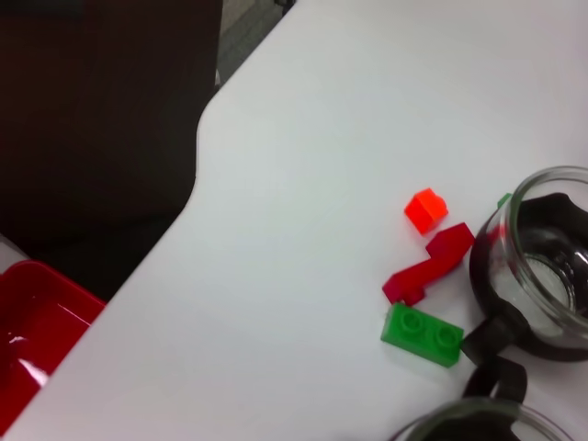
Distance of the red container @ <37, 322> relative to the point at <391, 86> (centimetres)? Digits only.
57.3
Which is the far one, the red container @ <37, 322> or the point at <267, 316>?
red container @ <37, 322>
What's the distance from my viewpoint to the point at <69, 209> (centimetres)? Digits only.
82.6
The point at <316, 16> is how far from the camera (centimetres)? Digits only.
32.7
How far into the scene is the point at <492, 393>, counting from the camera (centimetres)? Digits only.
20.8
